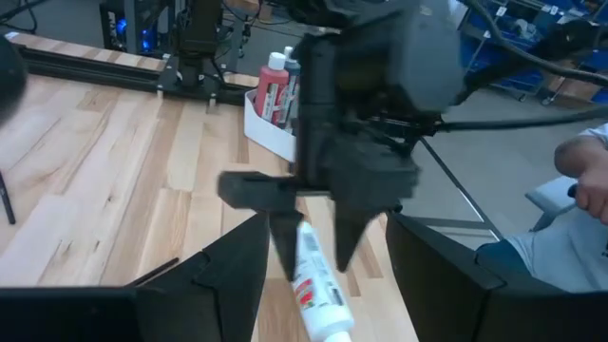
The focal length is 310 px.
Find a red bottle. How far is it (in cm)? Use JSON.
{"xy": [273, 72], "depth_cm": 53.1}
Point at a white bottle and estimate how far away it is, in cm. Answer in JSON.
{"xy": [319, 297], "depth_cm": 32.5}
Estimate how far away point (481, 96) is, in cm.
442.8
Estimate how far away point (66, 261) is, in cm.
32.8
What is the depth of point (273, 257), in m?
0.404
